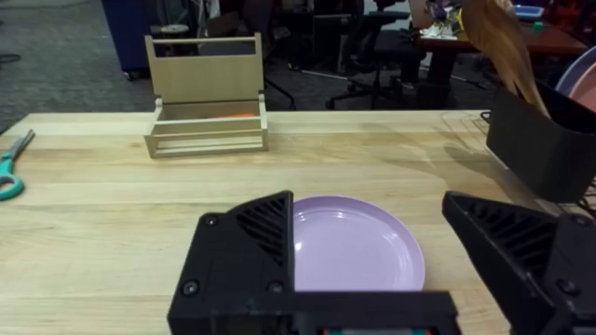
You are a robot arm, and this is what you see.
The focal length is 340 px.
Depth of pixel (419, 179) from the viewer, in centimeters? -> 46.3
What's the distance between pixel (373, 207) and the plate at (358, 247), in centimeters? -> 5.6
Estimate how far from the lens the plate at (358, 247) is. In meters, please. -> 0.367
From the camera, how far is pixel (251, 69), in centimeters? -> 60.4
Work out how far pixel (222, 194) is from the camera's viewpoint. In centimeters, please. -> 43.8
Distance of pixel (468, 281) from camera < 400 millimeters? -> Yes.
